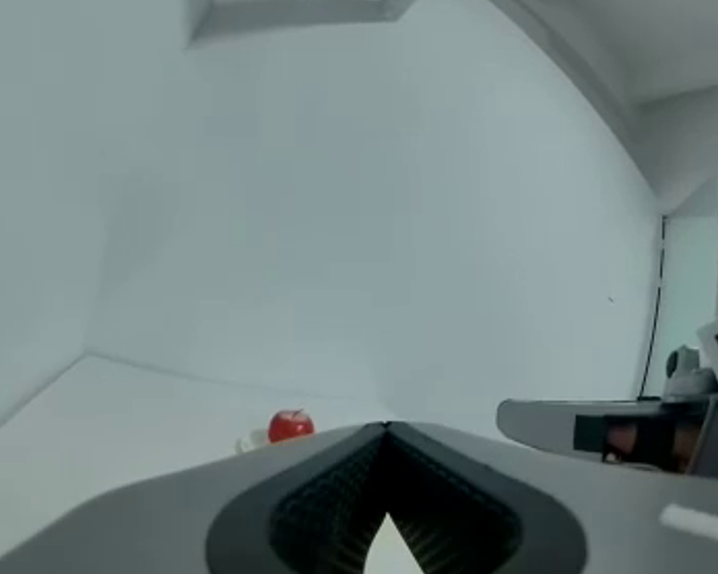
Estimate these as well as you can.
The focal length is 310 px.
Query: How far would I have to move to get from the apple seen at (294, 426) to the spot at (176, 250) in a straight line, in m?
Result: It's about 0.476 m.
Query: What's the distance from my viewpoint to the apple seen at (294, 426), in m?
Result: The camera is 0.533 m from the apple seen at (294, 426).
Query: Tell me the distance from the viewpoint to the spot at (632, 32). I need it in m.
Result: It's about 1.443 m away.
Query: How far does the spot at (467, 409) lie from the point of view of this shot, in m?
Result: That's 1.054 m.
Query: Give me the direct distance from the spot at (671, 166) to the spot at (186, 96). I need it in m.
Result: It's about 3.298 m.
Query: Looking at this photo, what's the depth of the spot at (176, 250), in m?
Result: It's 0.681 m away.
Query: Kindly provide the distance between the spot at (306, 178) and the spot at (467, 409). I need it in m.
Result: They're about 0.946 m apart.
